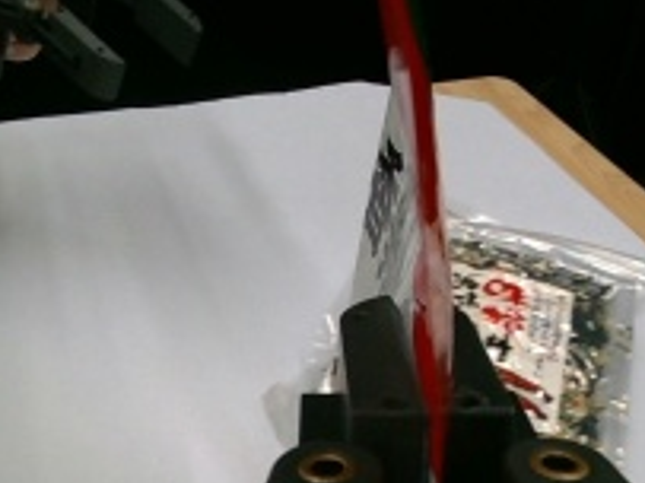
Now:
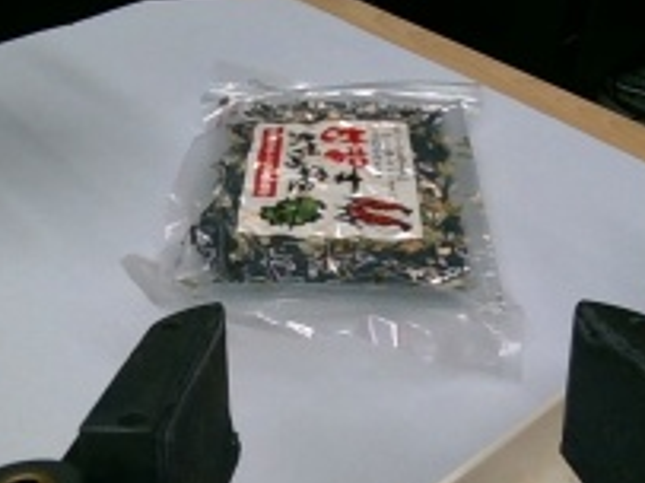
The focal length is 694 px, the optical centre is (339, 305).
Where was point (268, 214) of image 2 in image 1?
hidden
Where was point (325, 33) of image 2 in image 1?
[518, 159]
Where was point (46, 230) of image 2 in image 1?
[206, 313]
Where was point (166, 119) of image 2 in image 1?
[342, 220]
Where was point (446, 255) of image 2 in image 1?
hidden
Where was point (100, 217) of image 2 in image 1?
[256, 313]
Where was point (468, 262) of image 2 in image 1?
hidden
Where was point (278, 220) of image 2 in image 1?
hidden
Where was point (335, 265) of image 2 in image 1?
hidden
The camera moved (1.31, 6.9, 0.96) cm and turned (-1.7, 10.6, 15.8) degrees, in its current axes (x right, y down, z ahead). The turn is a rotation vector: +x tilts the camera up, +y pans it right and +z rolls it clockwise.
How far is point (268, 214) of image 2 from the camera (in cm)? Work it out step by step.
Same point in image 1: hidden, so can't triangulate
Depth by eye ~ 37.6 cm
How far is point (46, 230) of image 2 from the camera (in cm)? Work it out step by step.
Same point in image 1: (206, 313)
Lens distortion: small
Corrected for the turn = (206, 313) rotated by (1.7, -10.6, -15.8) degrees = (73, 349)
Parallax in y = 349 - 230 = 119 px
Pixels from centre = 349 - 305 = 44 px
Depth = (focal length * move down - pixels from centre * move ahead) / parallax = (694 * 6.9 - 44 * 0.96) / 119 = (4788.6 - 42.24) / 119 = 4746.36 / 119 = 39.9 cm
